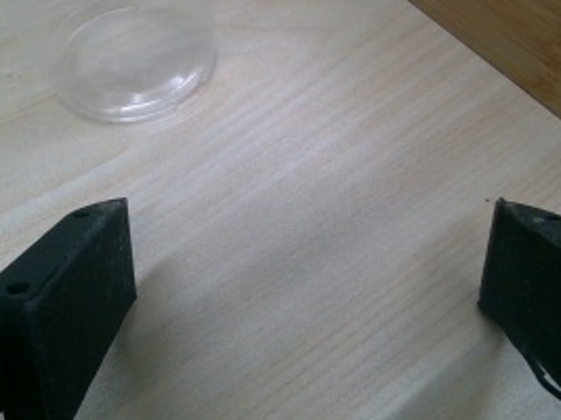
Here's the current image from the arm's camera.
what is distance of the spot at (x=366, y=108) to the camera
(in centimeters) 12.7 centimeters
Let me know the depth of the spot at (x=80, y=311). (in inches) 2.7 inches
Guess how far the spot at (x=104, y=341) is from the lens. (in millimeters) 76 millimeters
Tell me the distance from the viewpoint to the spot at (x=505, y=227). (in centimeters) 8.3 centimeters
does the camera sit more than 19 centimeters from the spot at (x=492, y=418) no
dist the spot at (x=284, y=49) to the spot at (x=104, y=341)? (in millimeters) 99 millimeters
